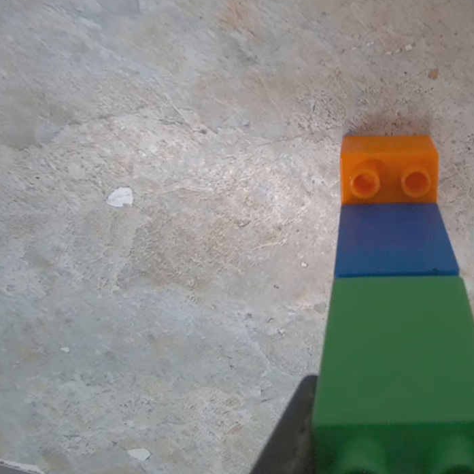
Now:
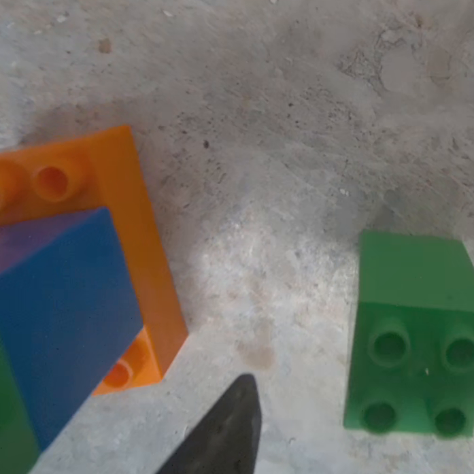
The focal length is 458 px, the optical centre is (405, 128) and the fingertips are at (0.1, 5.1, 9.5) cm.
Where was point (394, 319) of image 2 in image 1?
out of view
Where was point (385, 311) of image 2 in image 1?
out of view
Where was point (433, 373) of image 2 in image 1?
out of view
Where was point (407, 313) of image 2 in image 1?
out of view
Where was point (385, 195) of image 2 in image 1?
out of view
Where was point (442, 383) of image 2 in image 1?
out of view
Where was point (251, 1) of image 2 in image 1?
out of view
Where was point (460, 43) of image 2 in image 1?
out of view
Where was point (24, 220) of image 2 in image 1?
[380, 203]
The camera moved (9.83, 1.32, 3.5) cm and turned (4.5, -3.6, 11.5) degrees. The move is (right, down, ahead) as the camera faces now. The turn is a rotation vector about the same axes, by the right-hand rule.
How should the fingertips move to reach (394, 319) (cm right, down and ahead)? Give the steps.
In image 1: out of view, so can't triangulate
Depth by eye: about 10.2 cm
Right of the camera: about -0.2 cm
Down from the camera: about 4.0 cm
Offset = (right, down, depth) - fingertips = (-0.2, 4.0, 10.2) - (0.1, 5.1, 9.5) = (-0.3, -1.1, 0.7) cm
Would the fingertips close on that exact spot? maybe
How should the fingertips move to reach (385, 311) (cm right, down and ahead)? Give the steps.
In image 1: out of view, so can't triangulate
Depth by eye: about 10.3 cm
Right of the camera: about -0.4 cm
Down from the camera: about 3.8 cm
Offset = (right, down, depth) - fingertips = (-0.4, 3.8, 10.3) - (0.1, 5.1, 9.5) = (-0.5, -1.3, 0.8) cm
Would the fingertips close on that exact spot? maybe
